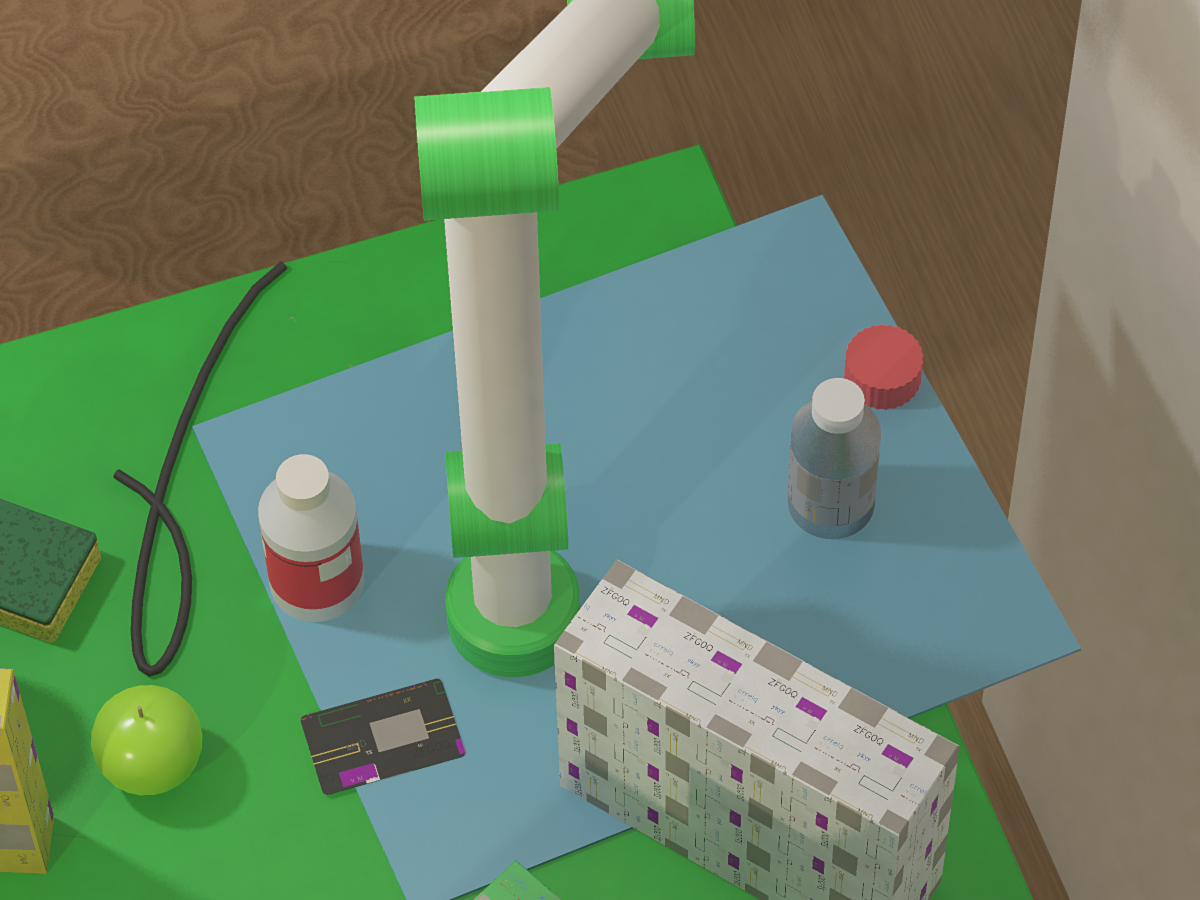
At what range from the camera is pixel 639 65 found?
12.461 feet

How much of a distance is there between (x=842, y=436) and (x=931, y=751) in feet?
0.84

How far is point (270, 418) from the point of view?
2493mm

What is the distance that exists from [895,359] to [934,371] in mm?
1140

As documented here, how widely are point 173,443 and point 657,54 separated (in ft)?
1.51

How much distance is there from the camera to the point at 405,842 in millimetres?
2340

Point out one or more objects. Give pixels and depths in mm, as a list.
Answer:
- bottle (834, 461): 2373 mm
- card (382, 736): 2376 mm

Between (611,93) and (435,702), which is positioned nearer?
(435,702)

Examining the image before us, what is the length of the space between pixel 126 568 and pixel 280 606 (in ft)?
0.32

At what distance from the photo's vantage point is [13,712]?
2.21 meters

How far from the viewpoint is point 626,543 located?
244.3cm

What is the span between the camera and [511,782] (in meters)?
2.36

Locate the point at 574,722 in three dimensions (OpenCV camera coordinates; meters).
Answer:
(-0.014, 0.152, 2.277)

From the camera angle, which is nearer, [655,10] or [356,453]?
[655,10]

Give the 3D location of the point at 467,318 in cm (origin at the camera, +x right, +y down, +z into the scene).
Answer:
(-6.7, -6.7, 206.8)

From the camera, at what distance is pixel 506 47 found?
2869mm

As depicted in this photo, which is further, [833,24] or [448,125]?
[833,24]

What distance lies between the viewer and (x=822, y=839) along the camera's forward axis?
2209mm
